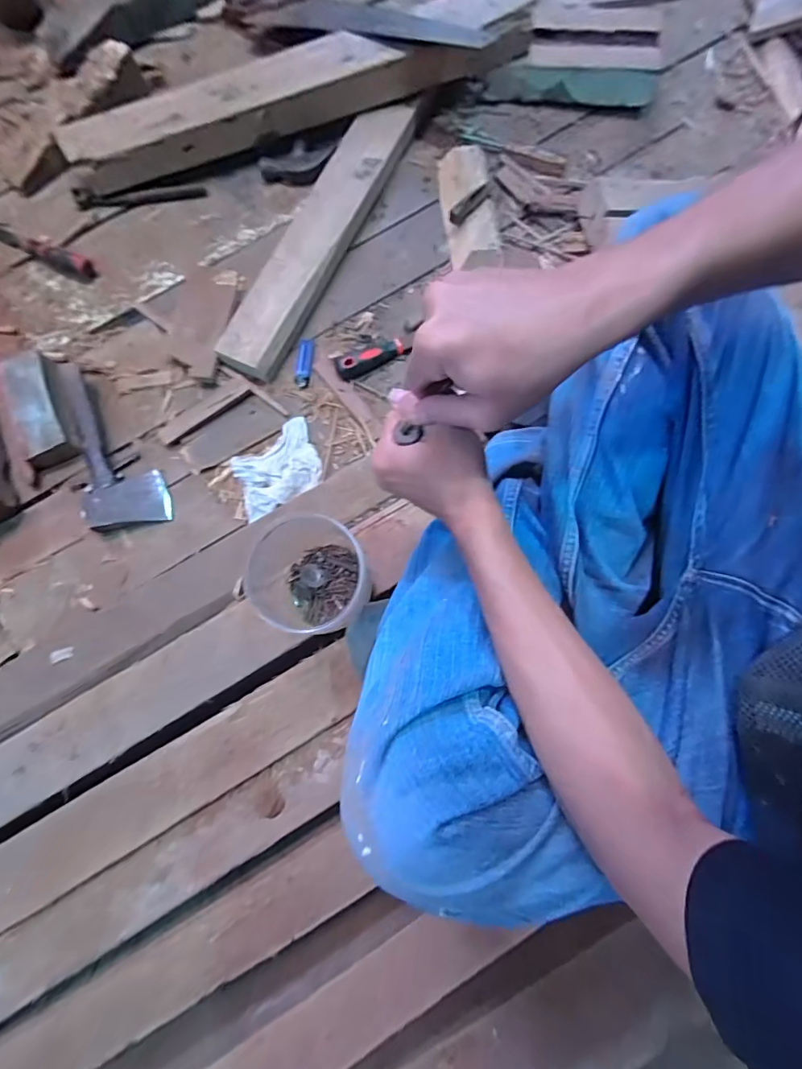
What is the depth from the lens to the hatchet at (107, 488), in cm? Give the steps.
Opposite edges: (74, 364), (103, 532)
True size across the view ≈ 25.1 cm
Apparent size = √((103 − 74)² + (532 − 364)²) = 170 px
Focal length ≈ 450 px
Distance from the camera = focal length × true size ÷ apparent size = 450 × 25.1 ÷ 170 = 66.4 cm
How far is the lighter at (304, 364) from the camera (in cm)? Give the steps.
Opposite edges: (308, 339), (301, 389)
True size across the view ≈ 7.8 cm
Apparent size = √((308 − 301)² + (389 − 339)²) = 50 px
Distance from the camera = focal length × true size ÷ apparent size = 450 × 7.8 ÷ 50 = 70.2 cm
